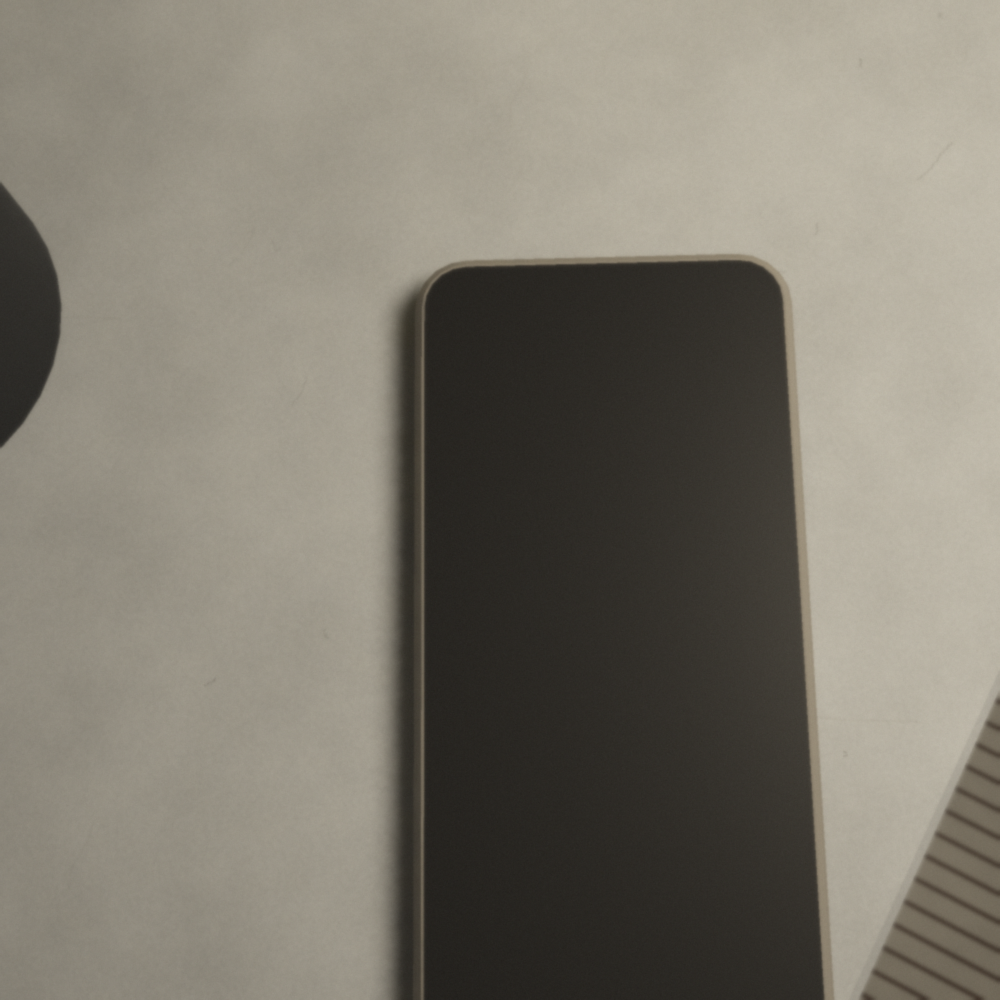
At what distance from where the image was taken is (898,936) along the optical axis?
1142mm

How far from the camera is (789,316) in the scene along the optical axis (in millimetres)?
301

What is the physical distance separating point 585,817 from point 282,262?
12.8cm

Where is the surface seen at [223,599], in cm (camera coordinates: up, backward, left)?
(-1.9, -29.9, 5.4)

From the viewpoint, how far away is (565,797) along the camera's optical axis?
11.00 inches

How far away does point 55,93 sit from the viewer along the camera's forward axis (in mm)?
327

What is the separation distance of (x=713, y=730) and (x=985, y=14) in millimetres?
163

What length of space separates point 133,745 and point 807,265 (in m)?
0.16

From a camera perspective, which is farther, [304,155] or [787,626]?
[304,155]

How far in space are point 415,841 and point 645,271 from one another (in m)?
0.12

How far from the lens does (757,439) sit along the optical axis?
0.966ft

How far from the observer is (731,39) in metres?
0.32

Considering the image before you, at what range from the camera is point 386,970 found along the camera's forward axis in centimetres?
28.1

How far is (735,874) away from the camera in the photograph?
0.903 ft

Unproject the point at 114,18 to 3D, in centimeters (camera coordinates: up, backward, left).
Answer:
(10.3, -33.1, 8.3)

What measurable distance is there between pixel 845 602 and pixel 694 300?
65 millimetres

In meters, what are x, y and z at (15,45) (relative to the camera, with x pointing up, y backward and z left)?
(0.097, -0.330, 0.104)

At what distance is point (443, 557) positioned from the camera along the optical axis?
0.955 ft

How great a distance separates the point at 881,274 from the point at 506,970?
15.4 cm

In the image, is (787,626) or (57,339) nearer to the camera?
(787,626)
